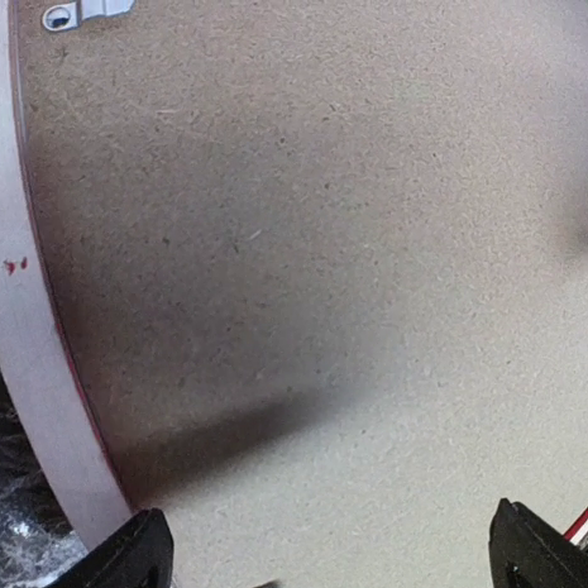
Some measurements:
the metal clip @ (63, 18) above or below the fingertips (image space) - above
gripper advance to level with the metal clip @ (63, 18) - 0.03 metres
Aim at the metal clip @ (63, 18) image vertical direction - up
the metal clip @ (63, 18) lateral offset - left by 0.06 metres
